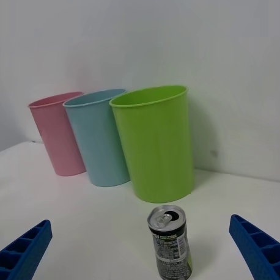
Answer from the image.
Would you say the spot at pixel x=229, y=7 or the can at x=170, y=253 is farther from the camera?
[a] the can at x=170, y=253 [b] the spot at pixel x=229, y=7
[b]
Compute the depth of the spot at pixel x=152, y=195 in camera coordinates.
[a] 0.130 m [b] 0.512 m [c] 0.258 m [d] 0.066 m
[b]
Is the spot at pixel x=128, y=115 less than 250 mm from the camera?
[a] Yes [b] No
[b]
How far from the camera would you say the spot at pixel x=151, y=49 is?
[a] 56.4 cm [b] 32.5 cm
[a]
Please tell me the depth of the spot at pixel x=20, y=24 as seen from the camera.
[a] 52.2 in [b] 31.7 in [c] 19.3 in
[b]
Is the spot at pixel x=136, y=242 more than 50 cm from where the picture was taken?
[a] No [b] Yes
[a]
